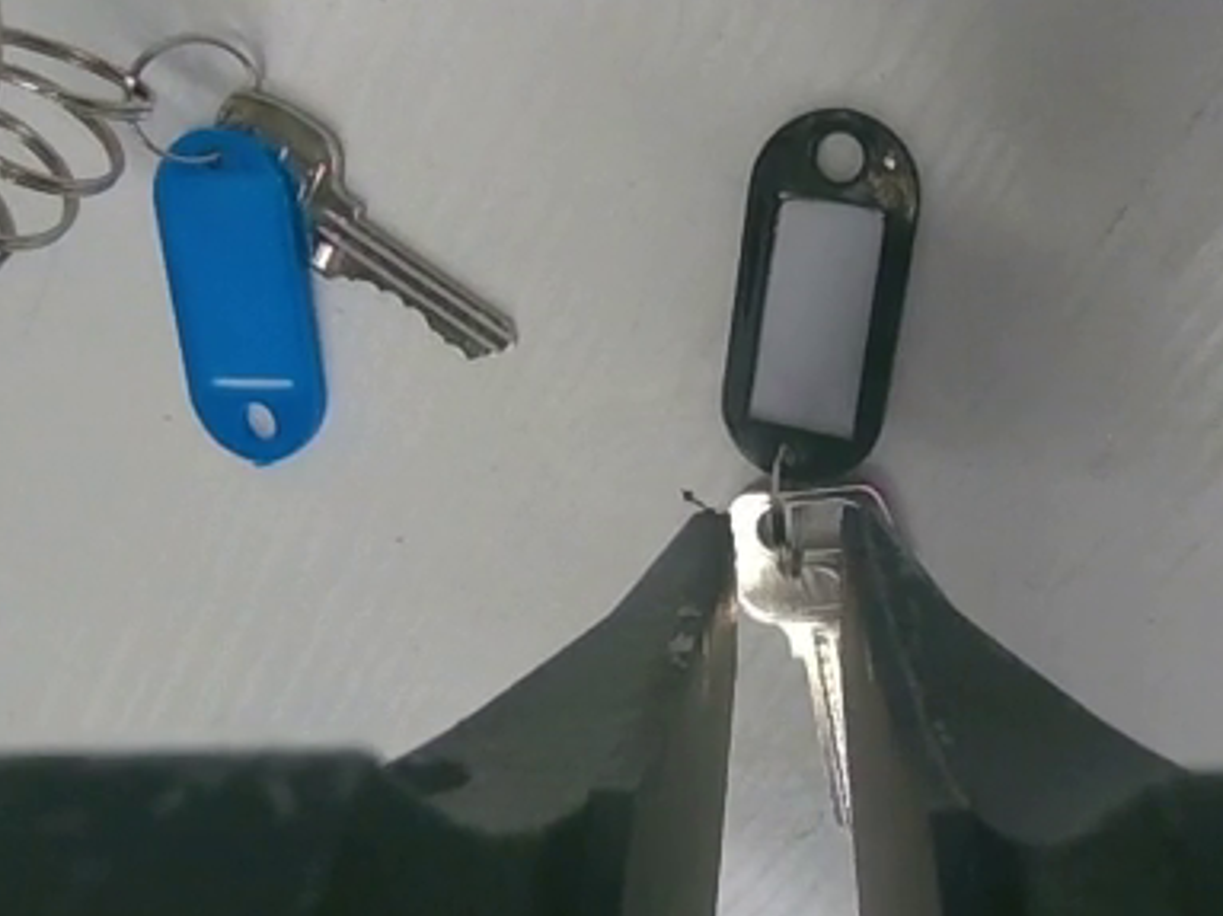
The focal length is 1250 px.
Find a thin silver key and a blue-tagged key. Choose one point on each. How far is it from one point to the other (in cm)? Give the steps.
Thin silver key: at (349, 247), depth ≈ 17.4 cm
Blue-tagged key: at (234, 231), depth ≈ 17.3 cm
Gap across the image ≈ 1.6 cm
Depth gap = 17.4 - 17.3 = 0.1 cm
Distance = sqrt(gap across the image^2 + depth gap^2) = sqrt(1.6^2 + 0.1^2) = 1.6 cm
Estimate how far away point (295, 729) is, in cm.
19.6
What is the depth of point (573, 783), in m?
0.072
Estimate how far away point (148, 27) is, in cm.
17.5
